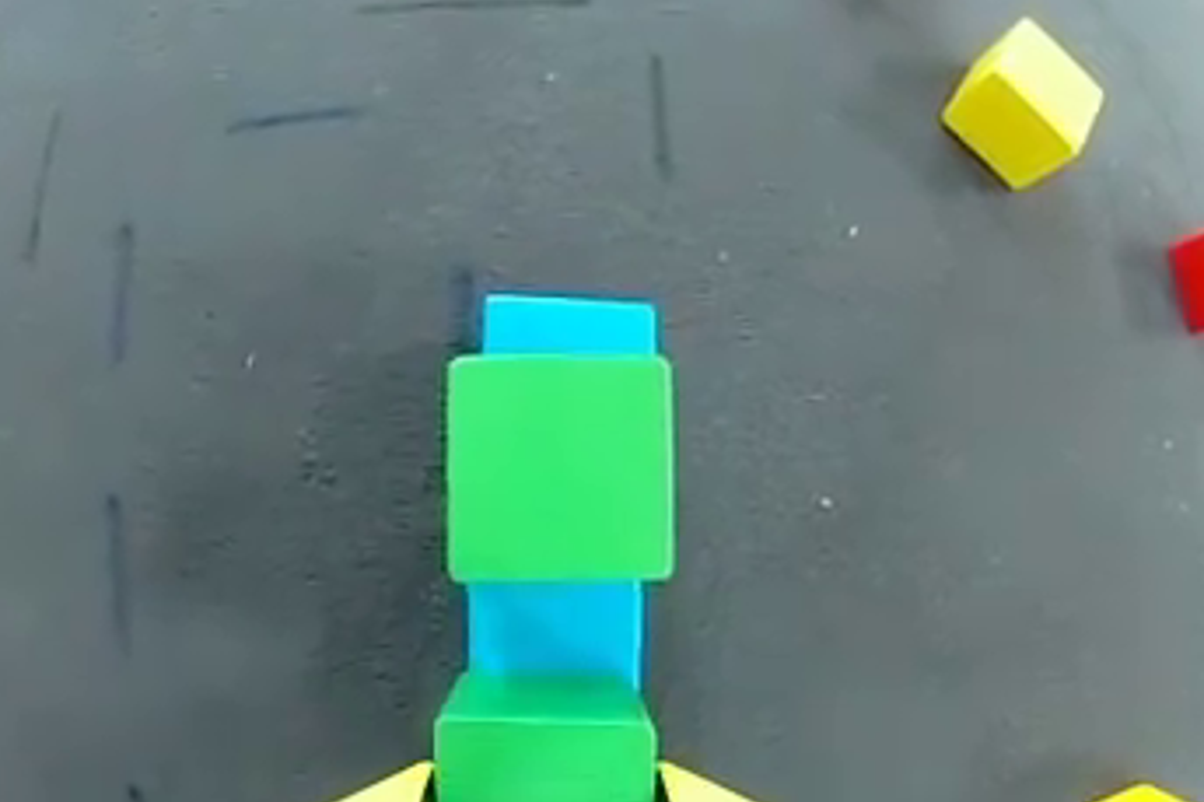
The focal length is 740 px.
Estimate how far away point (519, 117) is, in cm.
15.7
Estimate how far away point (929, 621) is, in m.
0.16
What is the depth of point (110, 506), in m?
0.15
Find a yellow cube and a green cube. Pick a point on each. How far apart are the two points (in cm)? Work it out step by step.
Yellow cube: pixel (1027, 103), depth: about 13.3 cm
Green cube: pixel (561, 443), depth: about 9.5 cm
Difference across the image: about 14.6 cm
Depth difference = 13.3 - 9.5 = 3.8 cm
Straight-line distance = sqrt(difference across the image^2 + depth difference^2) = sqrt(14.6^2 + 3.8^2) = 15.1 cm
